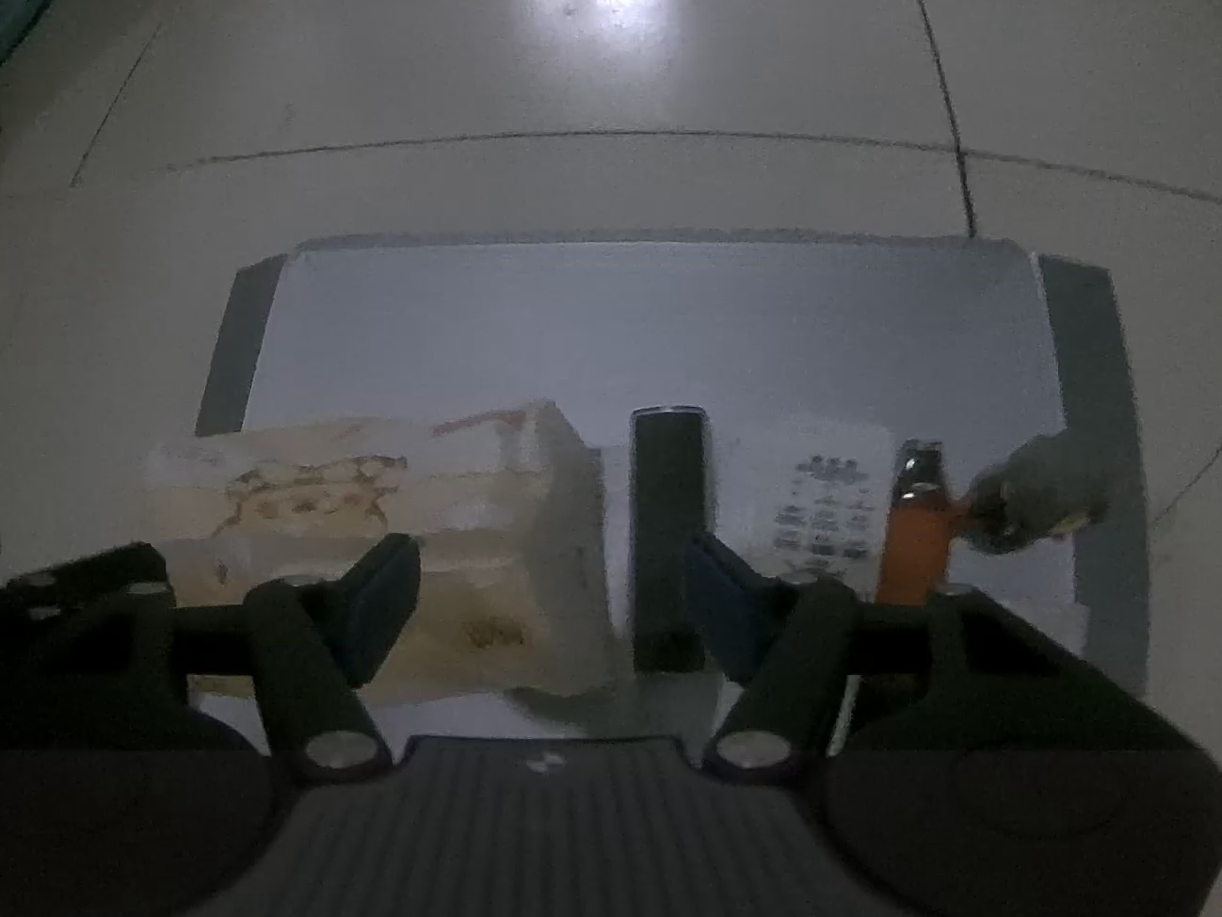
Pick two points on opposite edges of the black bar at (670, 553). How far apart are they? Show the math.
Real span ≈ 8.8 cm
Opposite edges: (670, 408), (670, 672)
Span in the image = 672 - 408 = 264 px
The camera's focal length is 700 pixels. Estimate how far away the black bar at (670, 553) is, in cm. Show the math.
Distance = focal length × real span / span in the image = 700 × 8.8 / 264 = 23.3 cm
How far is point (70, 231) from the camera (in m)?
0.410
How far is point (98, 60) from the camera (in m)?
0.498
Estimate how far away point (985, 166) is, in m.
0.276
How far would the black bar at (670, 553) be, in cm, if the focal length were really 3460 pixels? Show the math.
Distance = focal length × real span / span in the image = 3460 × 8.8 / 264 = 115.3 cm
